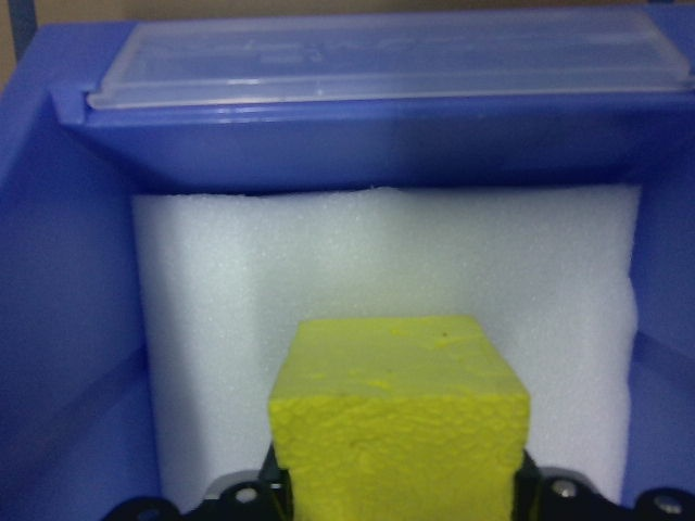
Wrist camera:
Input: Which one is more distant from the lens: point [409, 402] or point [602, 303]?
[A] point [409, 402]
[B] point [602, 303]
Output: [B] point [602, 303]
Input: For point [180, 30] and the yellow foam block @ [399, 418], how much farther from the camera is the first?
[A] 6 centimeters
[B] 3 centimeters
[C] 10 centimeters
Output: [B] 3 centimeters
Input: Which is the closer of the two, point [85, 142] or point [7, 248]?
[A] point [7, 248]
[B] point [85, 142]
Output: [A] point [7, 248]
Input: Depth estimate for point [91, 439], please.
[A] 30 centimeters
[B] 21 centimeters
[C] 15 centimeters
[D] 10 centimeters
Output: [C] 15 centimeters
Input: In this picture, how far from the camera is point [152, 47]?
[A] 24 centimeters
[B] 14 centimeters
Output: [B] 14 centimeters
Input: I need the actual distance from the yellow foam block @ [399, 418] to point [180, 30], not the on-screen one.
[A] 23 centimeters
[B] 12 centimeters
Output: [B] 12 centimeters
